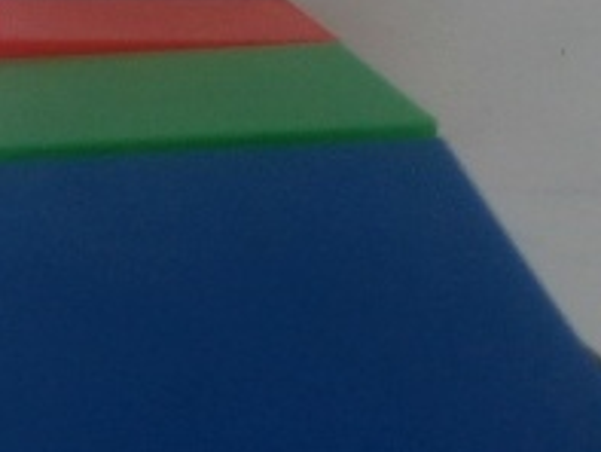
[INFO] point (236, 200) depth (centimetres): 14
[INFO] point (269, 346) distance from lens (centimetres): 11
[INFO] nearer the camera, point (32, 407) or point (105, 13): point (32, 407)
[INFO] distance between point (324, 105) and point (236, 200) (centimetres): 4
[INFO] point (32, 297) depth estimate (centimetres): 11
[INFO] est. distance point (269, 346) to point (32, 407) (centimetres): 2
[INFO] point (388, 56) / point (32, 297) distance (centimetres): 13
